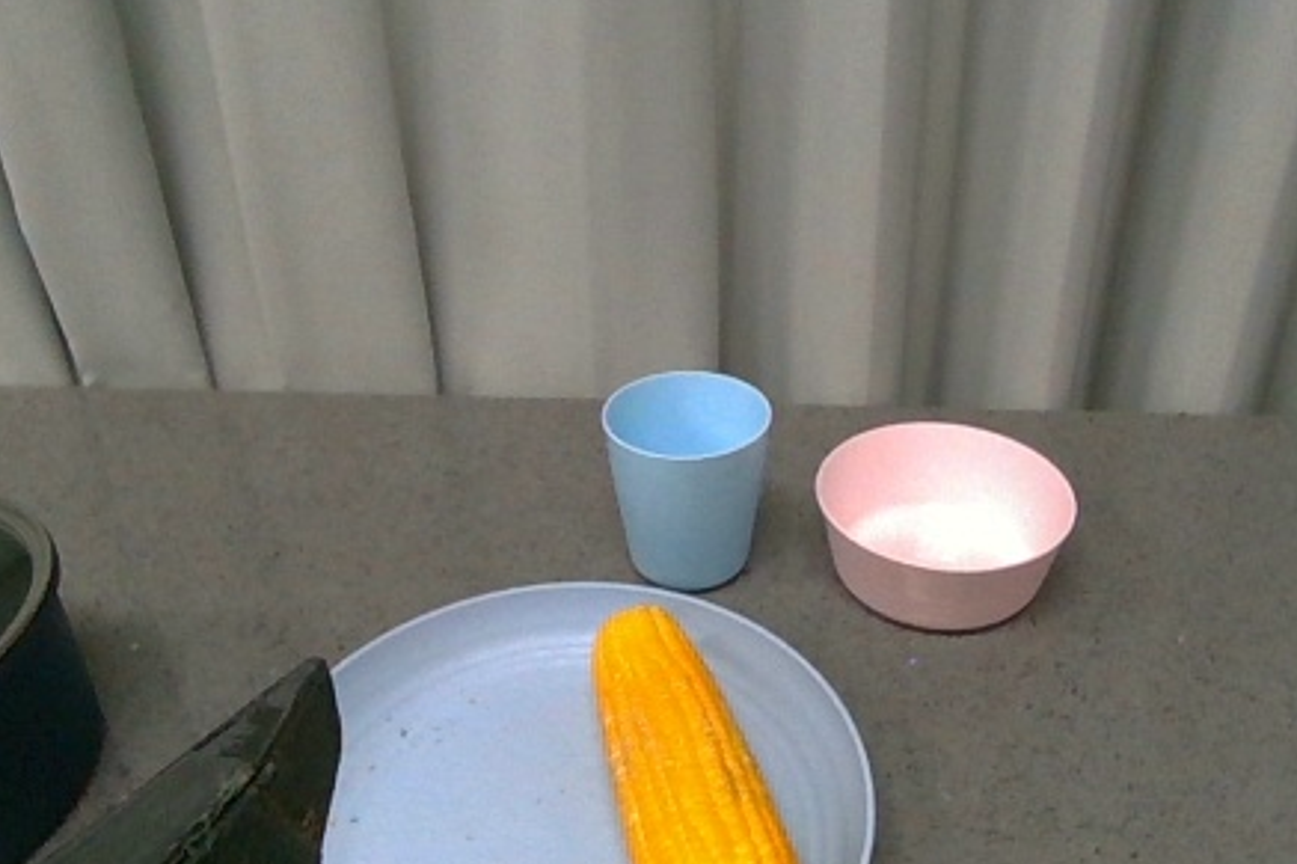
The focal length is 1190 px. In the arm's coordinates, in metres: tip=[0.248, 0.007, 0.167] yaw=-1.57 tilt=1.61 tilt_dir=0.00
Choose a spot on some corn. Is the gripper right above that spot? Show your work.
Corn: at (713, 856)
Going straight down, the gripper lands: below the picture
Gap right in the picture ≈ -0.012 m
Gap up in the picture ≈ 0.186 m
Picture right, in the arm's axes = (cos(yaw), sin(yaw)) = (cos(-1.57), sin(-1.57)) = (0.001, -1.000)
Picture up, in the arm's axes = (-sin(yaw), cos(yaw)) = (1.000, 0.001)
Move = gap right × picture right + gap up × picture up = -0.012 × (0.001, -1.000) + 0.186 × (1.000, 0.001) = (0.186, 0.012) m
New position = tip + move = (0.248, 0.007) + (0.186, 0.012) = (0.434, 0.019) m
Length of the move = √(0.186² + 0.012²) = 0.186 m
Lined up (within 0.02 m)? 0.186 ≥ 0.02, so no
